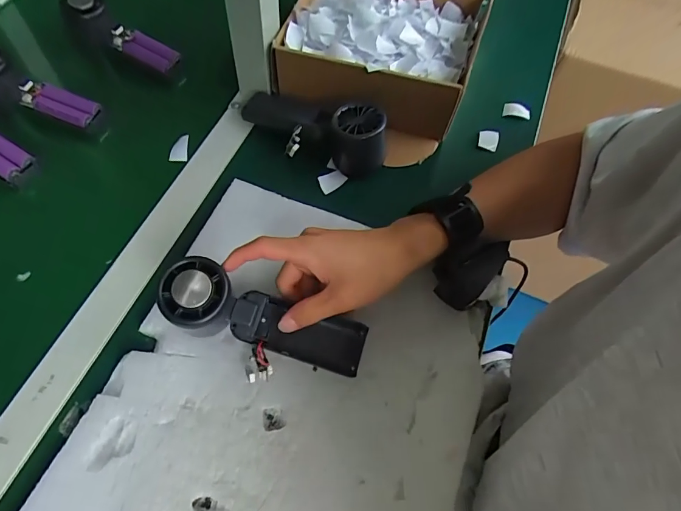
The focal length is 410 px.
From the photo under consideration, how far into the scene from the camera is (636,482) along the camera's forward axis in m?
0.204

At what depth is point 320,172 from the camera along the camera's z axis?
0.443 m

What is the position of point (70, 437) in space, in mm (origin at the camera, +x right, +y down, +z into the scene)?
(-208, 139, 298)

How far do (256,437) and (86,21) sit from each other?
1.667 feet

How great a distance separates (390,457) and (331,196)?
0.251 metres

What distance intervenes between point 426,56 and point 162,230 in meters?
0.342

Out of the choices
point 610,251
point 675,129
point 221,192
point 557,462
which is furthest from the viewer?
point 221,192

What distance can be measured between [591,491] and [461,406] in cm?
11.3

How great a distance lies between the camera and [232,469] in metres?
0.302

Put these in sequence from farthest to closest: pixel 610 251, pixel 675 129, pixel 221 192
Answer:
pixel 221 192
pixel 610 251
pixel 675 129

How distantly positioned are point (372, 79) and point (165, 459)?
1.253 ft

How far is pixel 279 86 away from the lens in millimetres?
468

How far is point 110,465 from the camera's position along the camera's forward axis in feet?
0.958

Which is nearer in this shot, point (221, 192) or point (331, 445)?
point (331, 445)

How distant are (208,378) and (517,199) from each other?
0.308 metres

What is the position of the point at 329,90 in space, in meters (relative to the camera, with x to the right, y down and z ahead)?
(-0.013, -0.174, 0.435)

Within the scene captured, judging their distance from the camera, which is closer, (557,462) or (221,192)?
(557,462)

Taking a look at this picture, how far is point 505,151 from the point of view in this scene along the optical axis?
48.0 cm

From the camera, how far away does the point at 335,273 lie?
0.311 m

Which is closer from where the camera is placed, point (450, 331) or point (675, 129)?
point (675, 129)

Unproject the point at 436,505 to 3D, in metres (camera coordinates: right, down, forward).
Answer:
(0.067, 0.177, 0.301)

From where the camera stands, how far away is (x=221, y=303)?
0.304 m

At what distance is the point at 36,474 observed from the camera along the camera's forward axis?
0.942 feet
